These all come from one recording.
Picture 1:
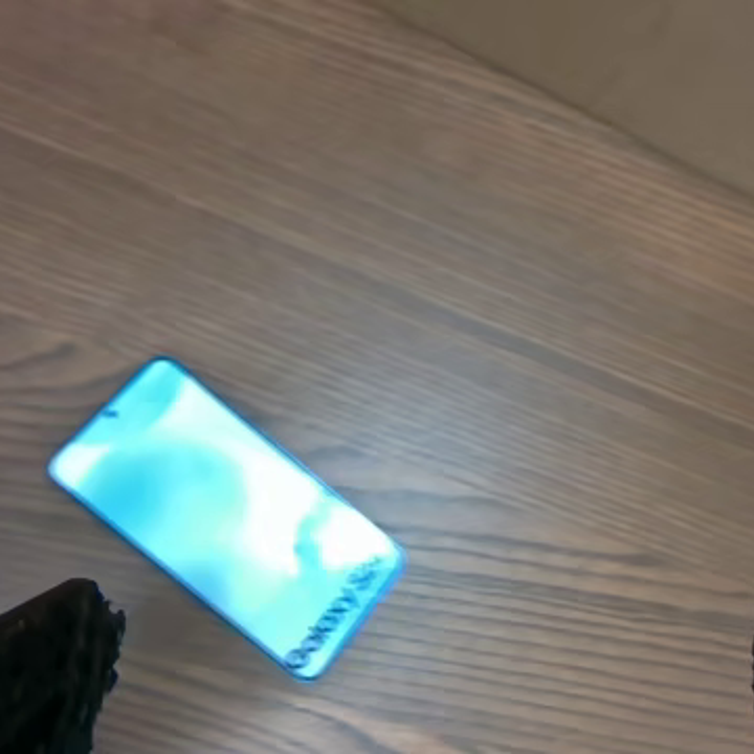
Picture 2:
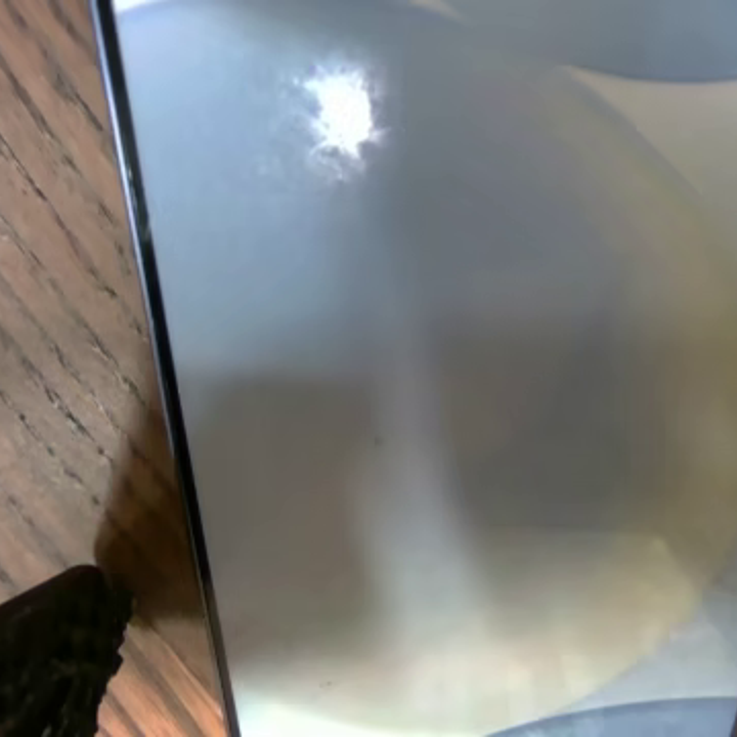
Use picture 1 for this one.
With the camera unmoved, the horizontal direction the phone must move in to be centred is right.
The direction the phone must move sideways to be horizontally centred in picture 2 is left.
